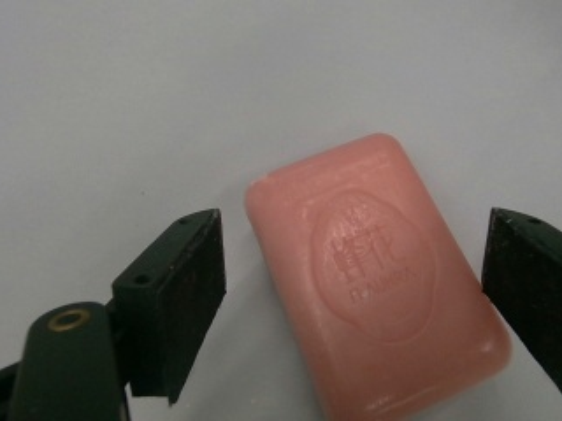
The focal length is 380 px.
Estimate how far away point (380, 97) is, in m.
0.154
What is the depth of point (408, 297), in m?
0.100
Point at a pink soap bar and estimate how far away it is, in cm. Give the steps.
Pixel: (376, 281)
Edges: (286, 315), (458, 248)
Size in the image = √((458 - 286)² + (315 - 248)²) = 185 px
Actual size ≈ 5.1 cm
Depth = focal length × actual size / size in the image = 380 × 5.1 / 185 = 10.5 cm
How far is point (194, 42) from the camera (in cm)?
16.6
